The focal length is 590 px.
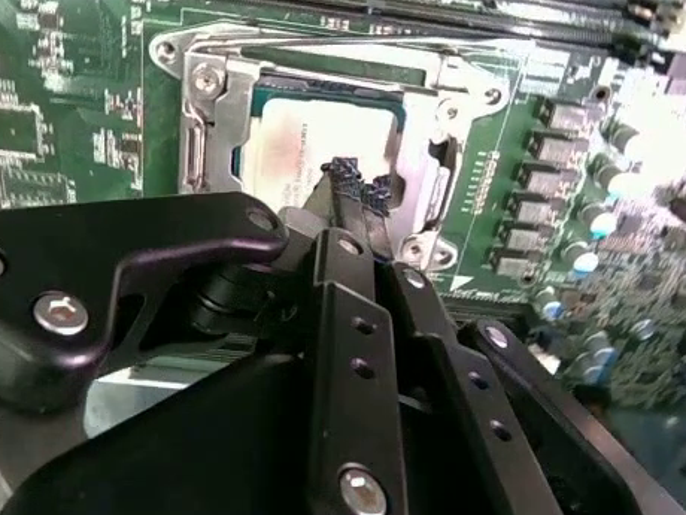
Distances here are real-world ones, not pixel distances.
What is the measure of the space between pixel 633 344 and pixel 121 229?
205mm

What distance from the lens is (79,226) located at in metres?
0.084

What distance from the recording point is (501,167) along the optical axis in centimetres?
18.7

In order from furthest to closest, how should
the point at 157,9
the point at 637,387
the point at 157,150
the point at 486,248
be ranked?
the point at 637,387
the point at 486,248
the point at 157,150
the point at 157,9

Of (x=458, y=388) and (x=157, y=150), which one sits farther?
(x=157, y=150)

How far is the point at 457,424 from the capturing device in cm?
8.5

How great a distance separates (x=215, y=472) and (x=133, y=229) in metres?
0.042

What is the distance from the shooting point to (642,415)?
0.250 meters

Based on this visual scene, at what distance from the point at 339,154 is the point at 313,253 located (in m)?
0.060

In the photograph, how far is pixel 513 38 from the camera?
165 millimetres

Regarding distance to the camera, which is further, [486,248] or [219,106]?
[486,248]

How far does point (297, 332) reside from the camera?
10.0cm

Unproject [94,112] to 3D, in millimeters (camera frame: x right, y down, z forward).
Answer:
(-73, -43, 168)

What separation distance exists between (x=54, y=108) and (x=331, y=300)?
120 mm

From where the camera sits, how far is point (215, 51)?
0.158 meters

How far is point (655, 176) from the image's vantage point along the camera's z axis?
19.3 centimetres

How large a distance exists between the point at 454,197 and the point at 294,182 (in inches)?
2.05

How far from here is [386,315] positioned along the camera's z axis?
10.0cm

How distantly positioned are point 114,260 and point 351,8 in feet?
0.348

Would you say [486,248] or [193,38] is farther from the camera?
[486,248]

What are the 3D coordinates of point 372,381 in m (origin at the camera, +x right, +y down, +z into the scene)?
(0.004, 0.017, 0.081)

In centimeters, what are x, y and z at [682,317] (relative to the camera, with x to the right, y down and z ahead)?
(12.4, 2.2, 22.5)

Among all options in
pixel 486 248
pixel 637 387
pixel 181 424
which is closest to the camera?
pixel 181 424
